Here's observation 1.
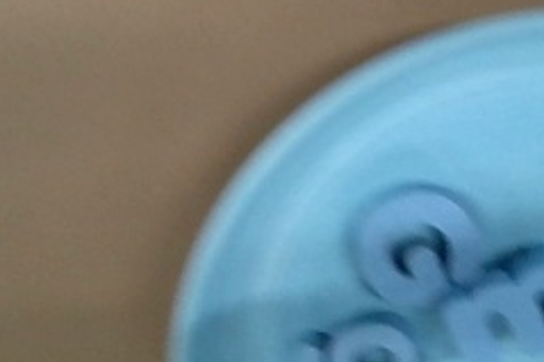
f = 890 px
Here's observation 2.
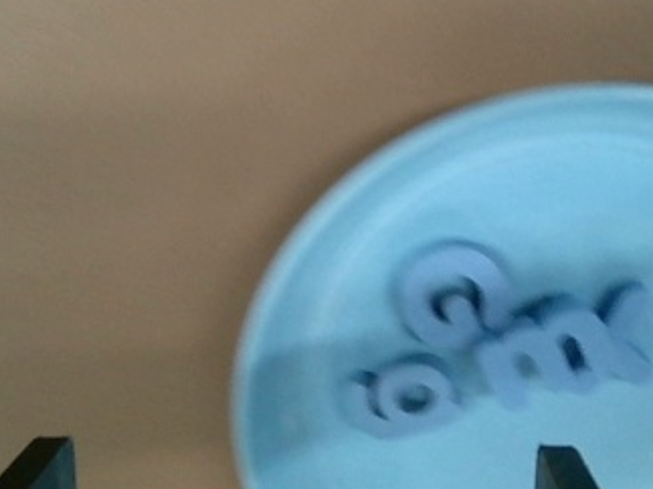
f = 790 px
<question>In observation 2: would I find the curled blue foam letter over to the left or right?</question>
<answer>Right.</answer>
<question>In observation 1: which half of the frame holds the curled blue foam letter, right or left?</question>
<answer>Right.</answer>
